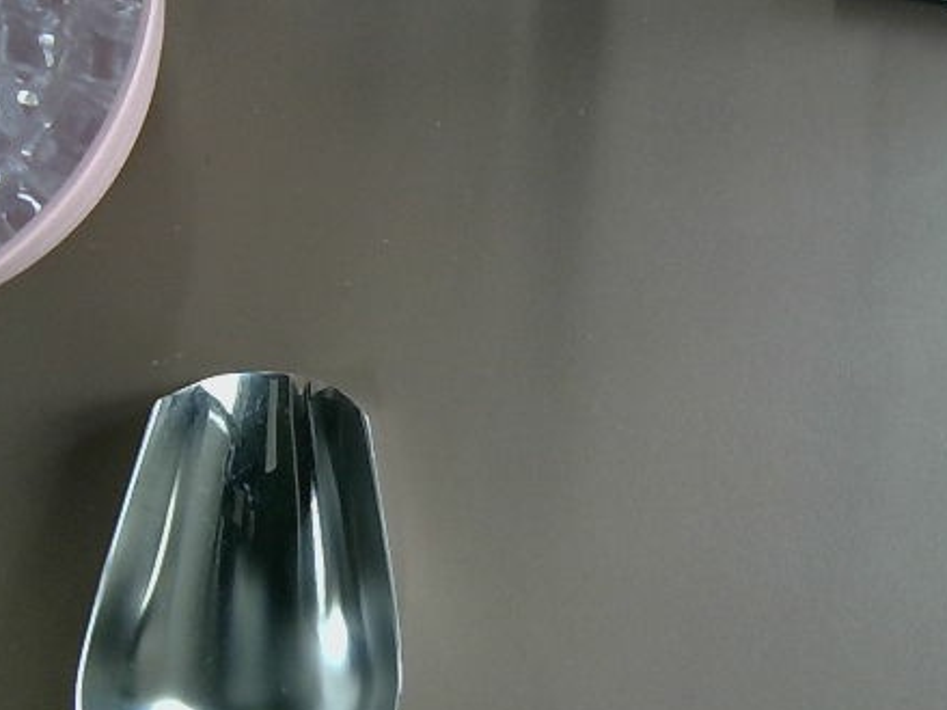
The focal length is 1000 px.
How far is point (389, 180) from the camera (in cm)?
34.5
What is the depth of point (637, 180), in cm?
35.0
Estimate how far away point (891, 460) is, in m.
0.35
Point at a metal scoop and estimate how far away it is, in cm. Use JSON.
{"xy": [238, 670], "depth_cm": 31.3}
